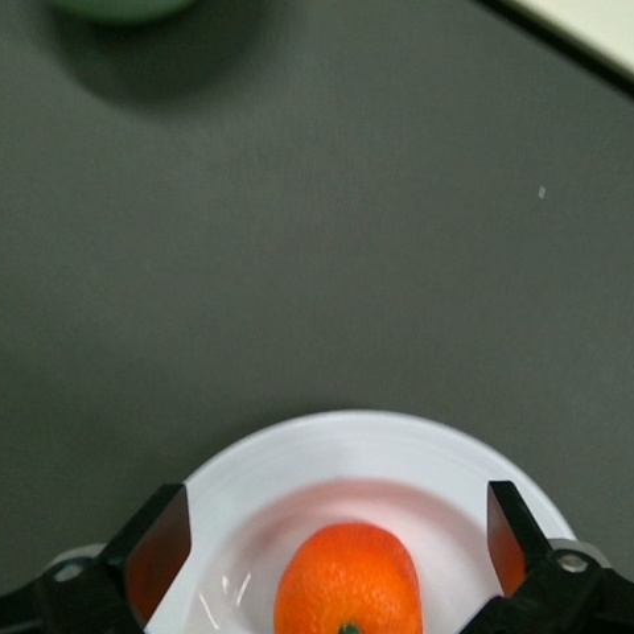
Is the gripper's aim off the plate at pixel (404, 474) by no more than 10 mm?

No.

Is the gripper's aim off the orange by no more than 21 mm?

No.

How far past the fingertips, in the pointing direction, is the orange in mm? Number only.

28

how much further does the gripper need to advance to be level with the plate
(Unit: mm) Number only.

74

